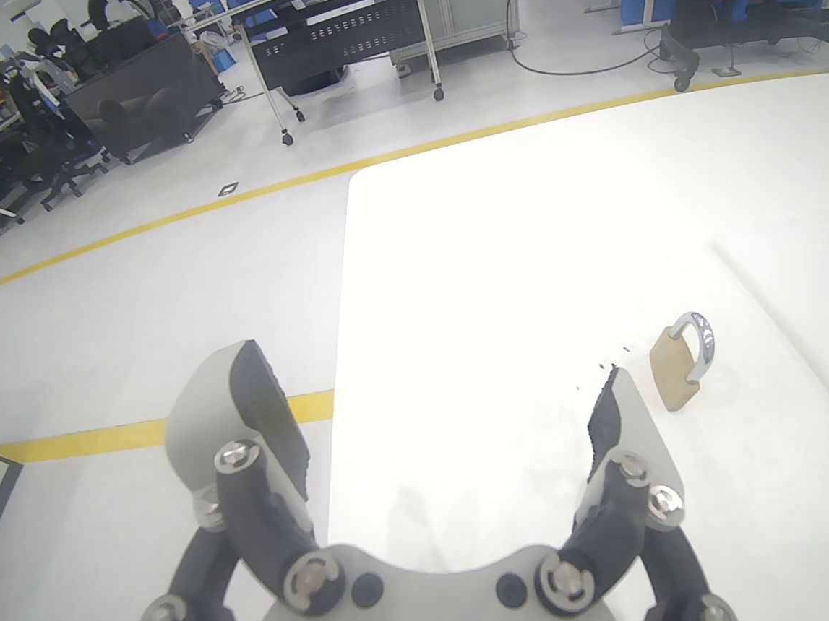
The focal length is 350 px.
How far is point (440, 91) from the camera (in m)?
2.198
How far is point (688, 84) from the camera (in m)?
1.636
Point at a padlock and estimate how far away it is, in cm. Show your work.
Location: (676, 378)
Opposite edges: (653, 347), (705, 372)
Size in pixels = √((705 − 653)² + (372 − 347)²) = 58 px
True size ≈ 3.6 cm
Depth = focal length × true size / size in pixels = 350 × 3.6 / 58 = 21.7 cm
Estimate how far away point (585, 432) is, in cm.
22.6
